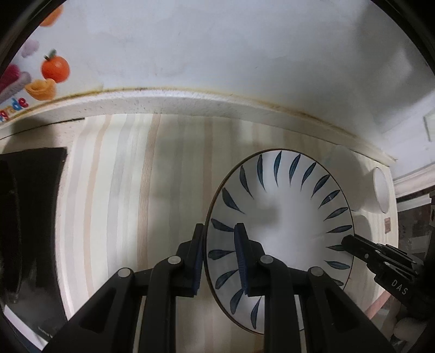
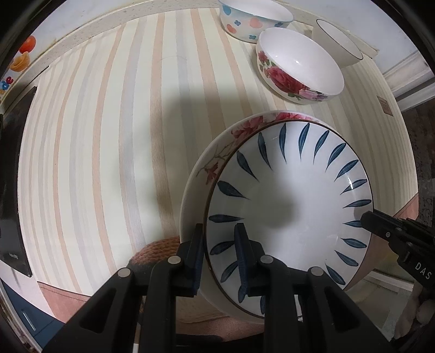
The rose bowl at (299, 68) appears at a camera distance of 17.9 centimeters.
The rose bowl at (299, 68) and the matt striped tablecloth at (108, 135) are 26.6 centimeters apart.
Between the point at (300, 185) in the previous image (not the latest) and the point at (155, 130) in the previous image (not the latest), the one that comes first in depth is the point at (300, 185) in the previous image (not the latest).
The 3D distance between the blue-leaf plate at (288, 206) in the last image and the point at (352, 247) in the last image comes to 8.4 centimeters.
